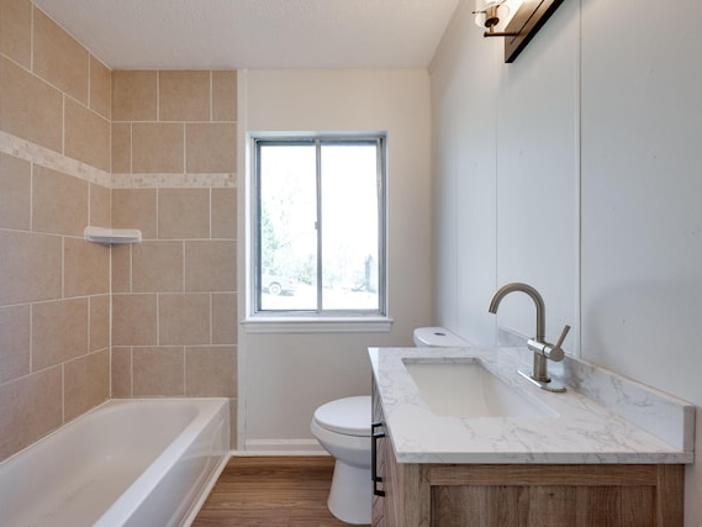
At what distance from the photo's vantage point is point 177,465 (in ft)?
4.21

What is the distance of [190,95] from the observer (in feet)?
6.15

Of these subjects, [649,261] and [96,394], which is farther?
[96,394]

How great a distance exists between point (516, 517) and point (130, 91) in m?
2.53

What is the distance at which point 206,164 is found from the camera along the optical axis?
189 cm

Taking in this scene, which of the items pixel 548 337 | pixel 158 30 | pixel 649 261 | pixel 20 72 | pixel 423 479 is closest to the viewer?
pixel 423 479

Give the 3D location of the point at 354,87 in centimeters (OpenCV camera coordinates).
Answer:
(2, -106, 192)

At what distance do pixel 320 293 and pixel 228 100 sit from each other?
130 cm

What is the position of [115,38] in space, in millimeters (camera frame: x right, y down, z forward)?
(-1228, -1166, 1613)

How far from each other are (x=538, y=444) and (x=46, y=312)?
6.41 feet

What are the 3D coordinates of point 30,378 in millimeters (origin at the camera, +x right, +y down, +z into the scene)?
(-1422, 507, 1361)

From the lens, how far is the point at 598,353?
76cm

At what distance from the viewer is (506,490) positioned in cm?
55

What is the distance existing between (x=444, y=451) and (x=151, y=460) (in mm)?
1862

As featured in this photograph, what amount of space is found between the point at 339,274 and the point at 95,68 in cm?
183

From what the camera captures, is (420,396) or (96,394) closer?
(420,396)

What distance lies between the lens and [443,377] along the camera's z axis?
3.35ft

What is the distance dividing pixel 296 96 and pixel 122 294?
158cm

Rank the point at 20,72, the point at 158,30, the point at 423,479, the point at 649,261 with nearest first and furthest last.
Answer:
the point at 423,479 < the point at 649,261 < the point at 20,72 < the point at 158,30

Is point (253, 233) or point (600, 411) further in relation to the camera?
point (253, 233)

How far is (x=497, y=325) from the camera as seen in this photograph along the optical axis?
1198 mm

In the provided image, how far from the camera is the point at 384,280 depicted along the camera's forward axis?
81.2 inches

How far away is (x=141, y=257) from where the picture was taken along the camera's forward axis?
187 cm
